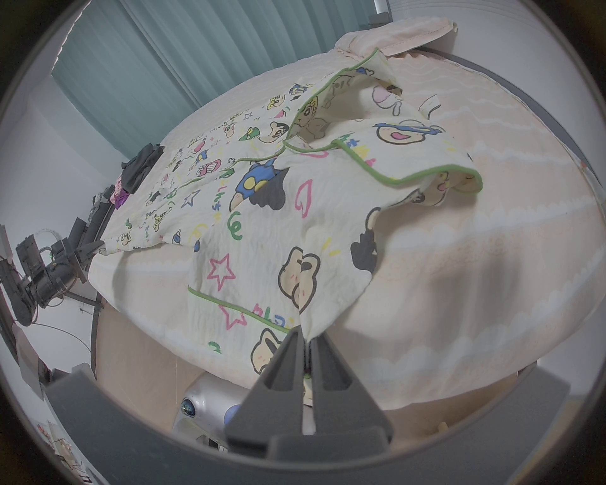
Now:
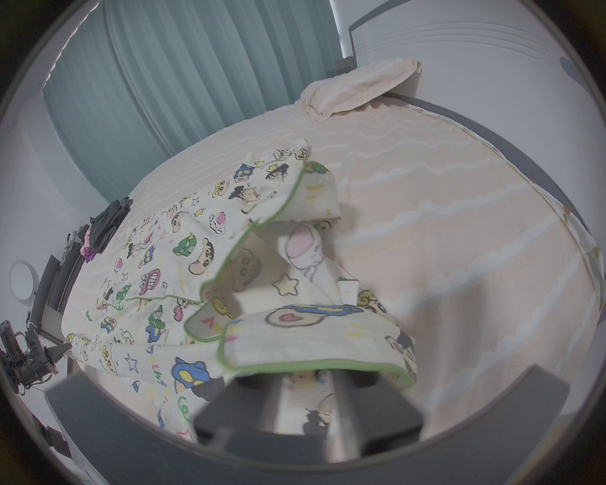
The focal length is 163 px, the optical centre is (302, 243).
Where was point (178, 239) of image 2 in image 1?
[237, 137]
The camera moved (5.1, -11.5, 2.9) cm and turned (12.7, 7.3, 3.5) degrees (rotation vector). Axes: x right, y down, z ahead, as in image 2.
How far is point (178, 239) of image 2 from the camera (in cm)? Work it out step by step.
Match in image 1: (237, 137)
Lens distortion: too large to triangulate
Estimated depth ≈ 23.6 cm
